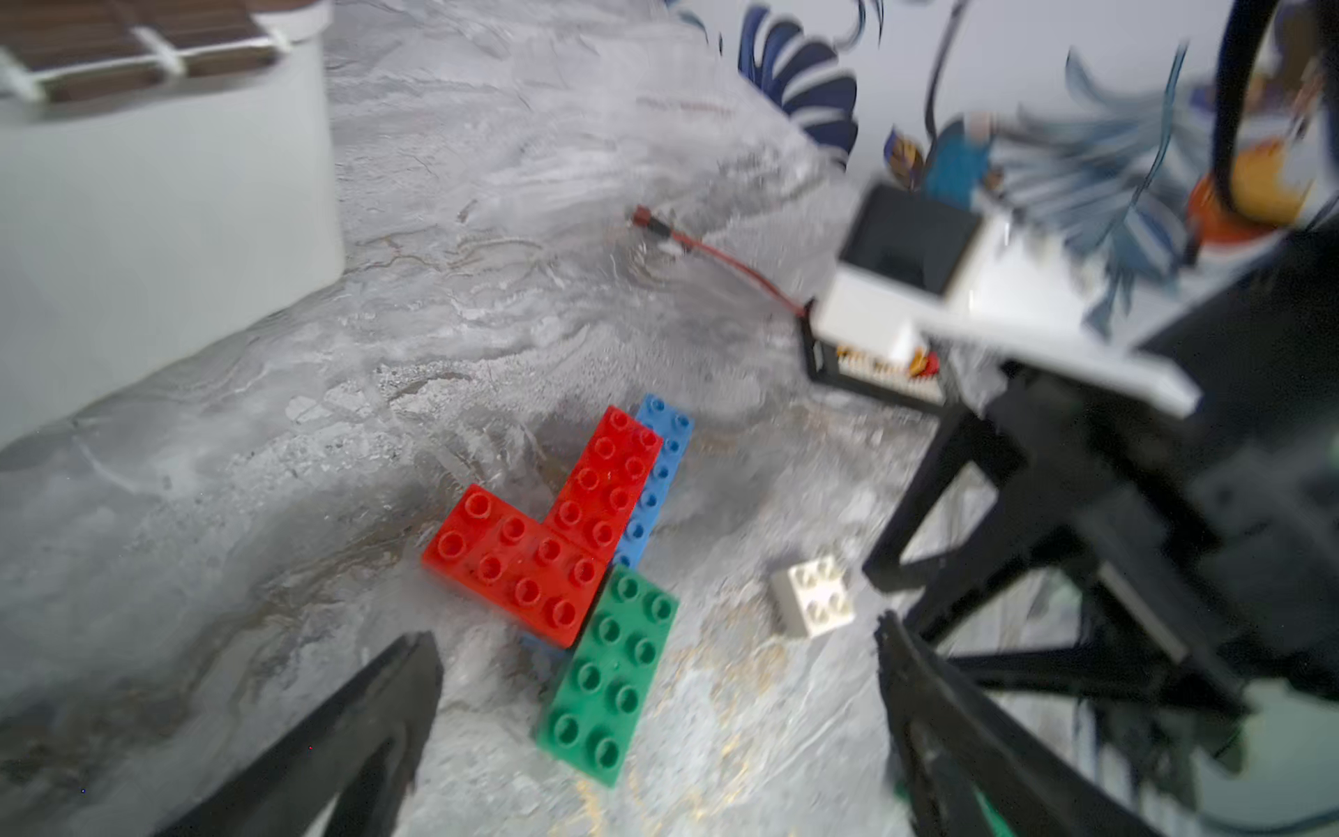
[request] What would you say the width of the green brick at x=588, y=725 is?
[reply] 1.2 in.
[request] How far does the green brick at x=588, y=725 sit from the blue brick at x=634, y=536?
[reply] 2.8 in.
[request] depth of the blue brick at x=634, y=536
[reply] 8.5 in.
